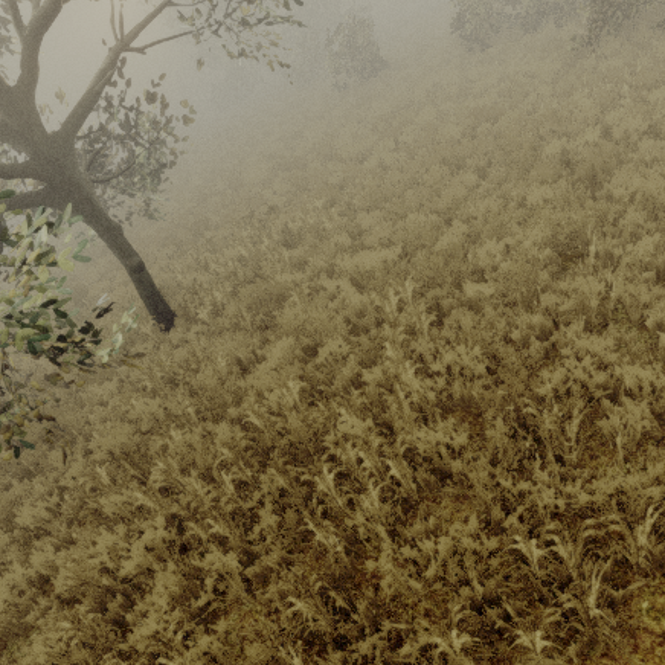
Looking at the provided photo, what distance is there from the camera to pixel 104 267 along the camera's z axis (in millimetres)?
16285

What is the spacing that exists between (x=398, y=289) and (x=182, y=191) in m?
17.4

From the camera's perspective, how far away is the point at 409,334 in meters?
6.32

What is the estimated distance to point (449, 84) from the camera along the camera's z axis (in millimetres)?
16064

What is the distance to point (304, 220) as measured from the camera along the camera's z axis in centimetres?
1079

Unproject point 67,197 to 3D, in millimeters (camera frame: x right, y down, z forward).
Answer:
(-4640, -2308, 8869)

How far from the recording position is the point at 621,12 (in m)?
13.2

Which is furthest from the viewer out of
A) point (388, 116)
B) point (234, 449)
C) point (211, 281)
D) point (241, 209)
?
point (388, 116)

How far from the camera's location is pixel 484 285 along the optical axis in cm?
640

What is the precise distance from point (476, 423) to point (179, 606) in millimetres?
3393

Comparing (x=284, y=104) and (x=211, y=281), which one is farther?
(x=284, y=104)

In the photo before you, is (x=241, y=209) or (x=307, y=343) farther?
(x=241, y=209)

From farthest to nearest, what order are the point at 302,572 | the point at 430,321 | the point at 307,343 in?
the point at 307,343
the point at 430,321
the point at 302,572

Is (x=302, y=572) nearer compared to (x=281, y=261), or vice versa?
(x=302, y=572)

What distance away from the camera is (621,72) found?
423 inches

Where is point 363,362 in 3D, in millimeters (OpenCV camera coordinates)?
(409, 420, 6443)

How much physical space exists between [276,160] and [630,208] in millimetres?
13896

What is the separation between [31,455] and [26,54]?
6245 millimetres

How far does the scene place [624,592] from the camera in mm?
3057

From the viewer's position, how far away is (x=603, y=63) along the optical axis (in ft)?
39.6

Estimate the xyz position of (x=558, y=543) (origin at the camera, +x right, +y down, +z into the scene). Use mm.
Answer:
(1502, 1408, 3100)
